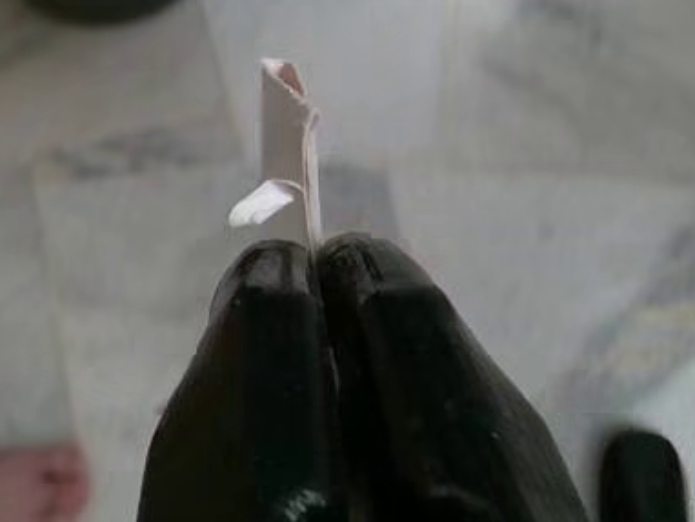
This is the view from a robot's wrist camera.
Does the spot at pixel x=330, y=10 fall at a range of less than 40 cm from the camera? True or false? false
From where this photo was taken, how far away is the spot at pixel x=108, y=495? 63.9 cm
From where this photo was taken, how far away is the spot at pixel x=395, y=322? 7.1 cm
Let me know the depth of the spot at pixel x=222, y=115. 69.8 cm
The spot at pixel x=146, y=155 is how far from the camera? 68.6 cm
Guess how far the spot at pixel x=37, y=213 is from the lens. 67.0 cm
